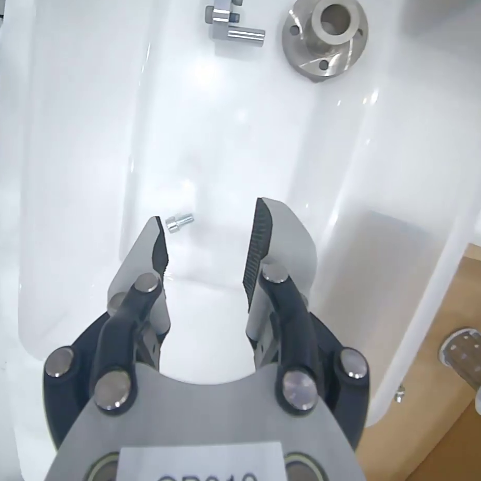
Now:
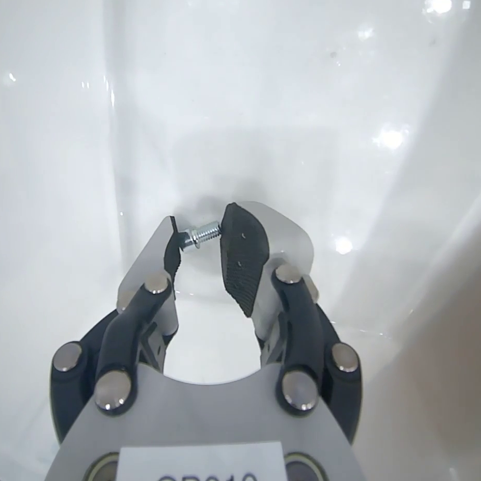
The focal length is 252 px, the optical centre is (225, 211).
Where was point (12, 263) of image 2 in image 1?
[28, 247]
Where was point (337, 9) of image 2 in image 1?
[256, 99]
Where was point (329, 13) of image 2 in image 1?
[253, 101]
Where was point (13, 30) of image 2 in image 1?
[86, 89]
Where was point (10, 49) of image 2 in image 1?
[81, 98]
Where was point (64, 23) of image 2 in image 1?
[118, 90]
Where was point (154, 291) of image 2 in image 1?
on the gripper
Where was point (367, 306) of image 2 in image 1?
hidden
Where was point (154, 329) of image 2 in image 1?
on the gripper
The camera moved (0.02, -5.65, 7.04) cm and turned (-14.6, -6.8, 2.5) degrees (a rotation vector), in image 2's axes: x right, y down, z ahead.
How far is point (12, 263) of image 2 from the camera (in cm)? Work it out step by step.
In image 1: (28, 247)
Lens distortion: too large to triangulate
Depth by eye ≈ 17.2 cm
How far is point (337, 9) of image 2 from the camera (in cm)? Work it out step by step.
In image 1: (256, 99)
Lens distortion: too large to triangulate
Depth by eye ≈ 8.0 cm
